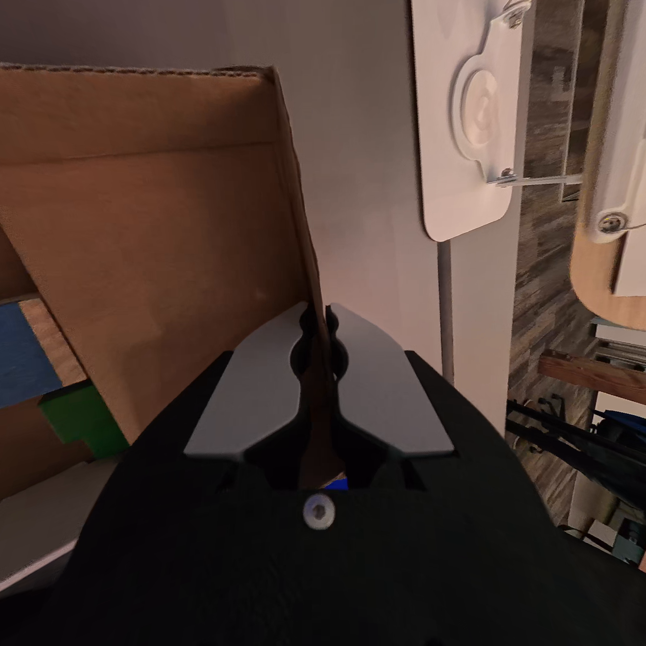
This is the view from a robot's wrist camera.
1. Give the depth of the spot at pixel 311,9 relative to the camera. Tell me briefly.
Maybe 17.3 cm.
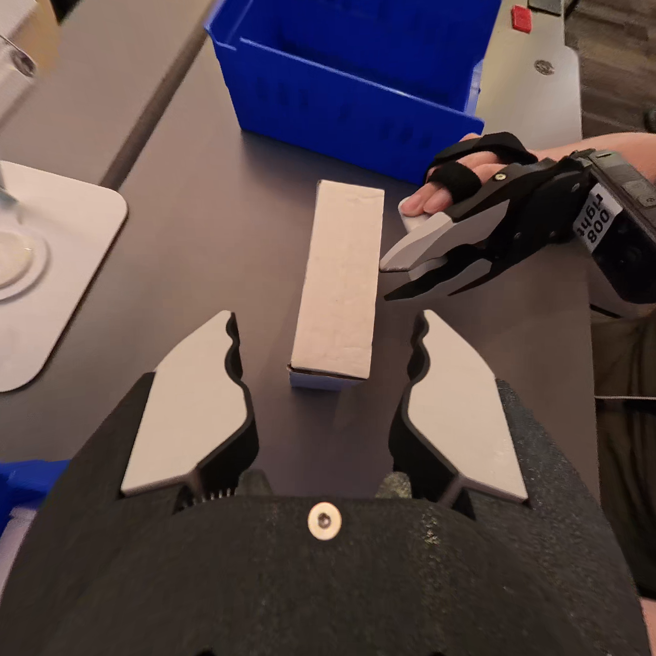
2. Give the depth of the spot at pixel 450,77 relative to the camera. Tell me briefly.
Maybe 40.0 cm.
